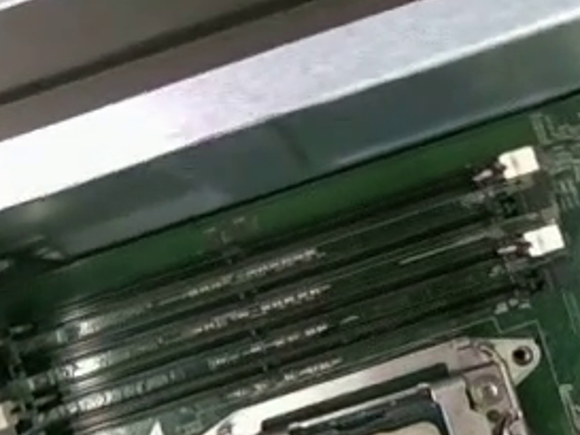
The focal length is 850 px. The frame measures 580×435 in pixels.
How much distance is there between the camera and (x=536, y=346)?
0.732ft

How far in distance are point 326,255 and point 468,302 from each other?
4.0cm

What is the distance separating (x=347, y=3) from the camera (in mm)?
81

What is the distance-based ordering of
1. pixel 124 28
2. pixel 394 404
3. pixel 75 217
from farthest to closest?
1. pixel 394 404
2. pixel 75 217
3. pixel 124 28

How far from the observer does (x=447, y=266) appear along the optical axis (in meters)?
0.223

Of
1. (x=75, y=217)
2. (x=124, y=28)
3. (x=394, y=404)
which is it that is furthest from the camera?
(x=394, y=404)

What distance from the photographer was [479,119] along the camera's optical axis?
0.729 ft

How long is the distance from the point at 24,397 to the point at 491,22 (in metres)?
0.182

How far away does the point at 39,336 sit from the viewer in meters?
0.233

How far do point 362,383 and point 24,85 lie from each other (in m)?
0.160

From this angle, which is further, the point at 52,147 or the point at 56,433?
the point at 56,433

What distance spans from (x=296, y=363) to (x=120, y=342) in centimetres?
4.9

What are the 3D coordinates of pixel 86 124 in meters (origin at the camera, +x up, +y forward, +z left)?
(0.009, 0.083, 0.020)

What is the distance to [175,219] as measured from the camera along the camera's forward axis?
229mm

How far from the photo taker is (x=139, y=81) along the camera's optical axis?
0.271 ft

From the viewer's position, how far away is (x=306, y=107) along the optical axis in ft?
0.270

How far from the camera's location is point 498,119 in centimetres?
22.3

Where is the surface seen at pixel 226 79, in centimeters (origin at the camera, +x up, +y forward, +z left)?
(1.3, 8.2, 0.6)

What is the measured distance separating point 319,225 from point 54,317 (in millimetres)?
77

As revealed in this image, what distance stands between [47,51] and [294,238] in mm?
150

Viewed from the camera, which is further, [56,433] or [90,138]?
[56,433]

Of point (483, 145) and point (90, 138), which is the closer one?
point (90, 138)

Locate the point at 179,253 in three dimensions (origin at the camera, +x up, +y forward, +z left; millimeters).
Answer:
(-10, 233, 30)
